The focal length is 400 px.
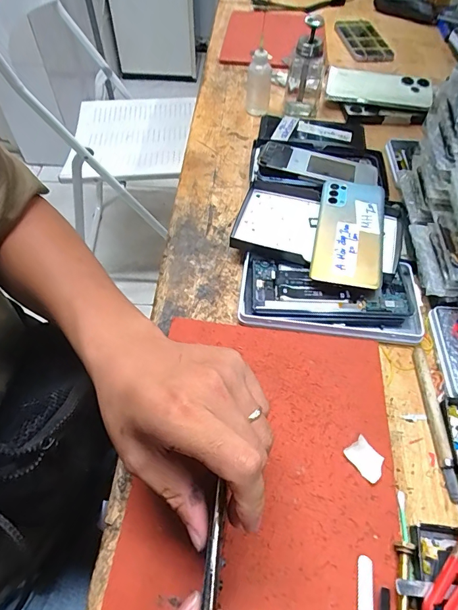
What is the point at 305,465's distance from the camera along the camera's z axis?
12.37 inches

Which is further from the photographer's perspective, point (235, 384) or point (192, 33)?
point (192, 33)

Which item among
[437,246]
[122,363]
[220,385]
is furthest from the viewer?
[437,246]

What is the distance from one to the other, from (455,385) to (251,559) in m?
0.23

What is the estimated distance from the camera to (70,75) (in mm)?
1554

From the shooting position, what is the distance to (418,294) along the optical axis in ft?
1.34

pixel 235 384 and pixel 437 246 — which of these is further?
pixel 437 246

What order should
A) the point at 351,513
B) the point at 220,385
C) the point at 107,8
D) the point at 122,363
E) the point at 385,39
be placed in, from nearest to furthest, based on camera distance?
the point at 220,385 < the point at 122,363 < the point at 351,513 < the point at 385,39 < the point at 107,8

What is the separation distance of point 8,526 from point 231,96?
617mm

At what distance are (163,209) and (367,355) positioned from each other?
1163 mm

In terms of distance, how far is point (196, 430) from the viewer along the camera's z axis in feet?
0.67

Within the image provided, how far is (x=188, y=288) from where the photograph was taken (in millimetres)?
421

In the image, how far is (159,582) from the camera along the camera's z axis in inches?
10.56

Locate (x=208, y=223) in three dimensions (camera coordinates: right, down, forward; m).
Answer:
(-0.024, -0.097, 0.475)

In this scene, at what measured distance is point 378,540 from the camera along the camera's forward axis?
0.28 metres

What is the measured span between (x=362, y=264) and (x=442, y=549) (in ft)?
0.81

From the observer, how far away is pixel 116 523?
292mm

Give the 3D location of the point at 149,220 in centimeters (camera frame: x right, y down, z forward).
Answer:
(-21.0, -22.4, 105.7)

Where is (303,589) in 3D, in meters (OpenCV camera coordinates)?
(0.051, 0.194, 0.267)

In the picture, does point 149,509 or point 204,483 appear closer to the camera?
point 204,483

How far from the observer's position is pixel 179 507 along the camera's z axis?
0.23 m

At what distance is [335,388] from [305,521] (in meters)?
0.11

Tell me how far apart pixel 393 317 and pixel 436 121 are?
0.22 m
